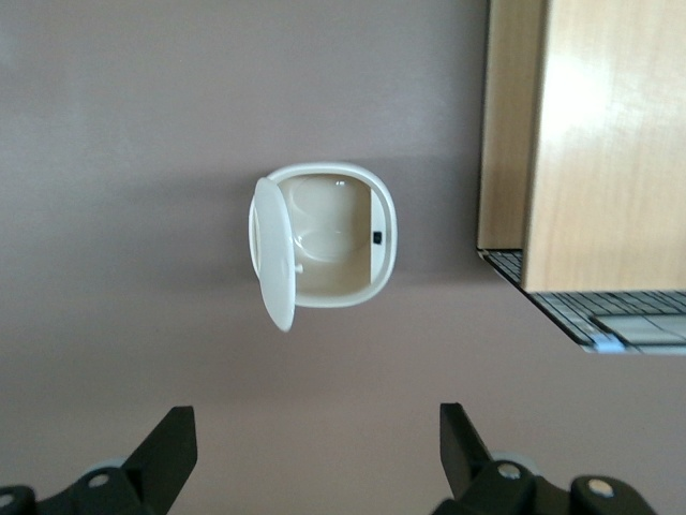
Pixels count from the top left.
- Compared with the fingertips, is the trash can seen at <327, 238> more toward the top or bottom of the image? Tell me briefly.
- The trash can seen at <327, 238> is nearer the top of the image than the fingertips.
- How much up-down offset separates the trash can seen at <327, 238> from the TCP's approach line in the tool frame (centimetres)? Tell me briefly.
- Go 3.2cm up.
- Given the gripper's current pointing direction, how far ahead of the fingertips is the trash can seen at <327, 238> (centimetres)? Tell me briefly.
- Roughly 35.4cm.
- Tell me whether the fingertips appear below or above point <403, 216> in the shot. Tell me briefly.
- The fingertips appear below point <403, 216> in the shot.
